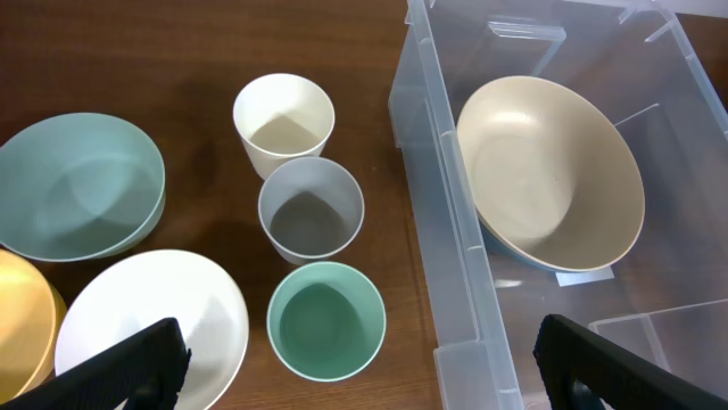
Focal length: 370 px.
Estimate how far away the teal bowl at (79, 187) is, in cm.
29.4
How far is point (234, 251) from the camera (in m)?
0.33
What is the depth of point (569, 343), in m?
0.08
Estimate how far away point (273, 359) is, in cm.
30.2
